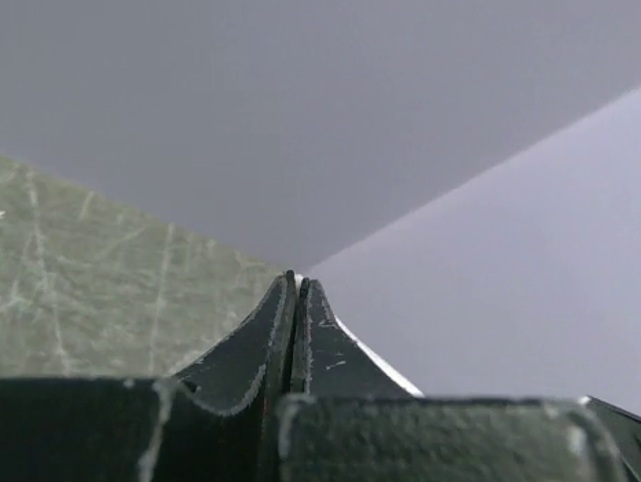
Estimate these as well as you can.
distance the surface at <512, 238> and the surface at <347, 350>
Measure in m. 0.894 meters
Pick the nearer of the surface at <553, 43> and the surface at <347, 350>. the surface at <347, 350>
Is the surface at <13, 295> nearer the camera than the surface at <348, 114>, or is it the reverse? the surface at <13, 295>
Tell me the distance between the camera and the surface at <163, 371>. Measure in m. 0.735 meters
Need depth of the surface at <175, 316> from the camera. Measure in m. 0.802 meters
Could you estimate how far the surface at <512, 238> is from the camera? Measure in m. 0.926 meters
